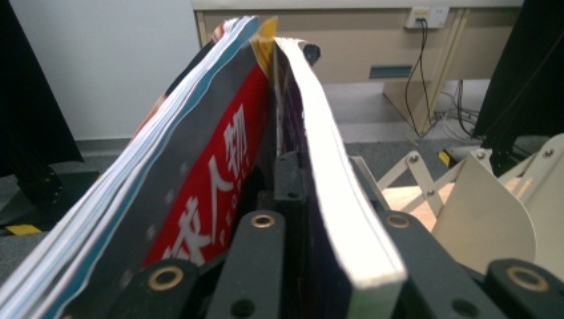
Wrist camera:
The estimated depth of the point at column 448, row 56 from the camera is 1.4 metres.
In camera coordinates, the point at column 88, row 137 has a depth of 1.5 metres.
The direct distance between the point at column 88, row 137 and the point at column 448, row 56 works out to 1.9 metres.
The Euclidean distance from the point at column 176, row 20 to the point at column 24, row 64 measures 0.6 metres.
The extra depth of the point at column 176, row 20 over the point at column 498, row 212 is 1.0 metres.
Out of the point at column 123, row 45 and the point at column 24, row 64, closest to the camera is the point at column 24, row 64.
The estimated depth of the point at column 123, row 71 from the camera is 1.3 metres.
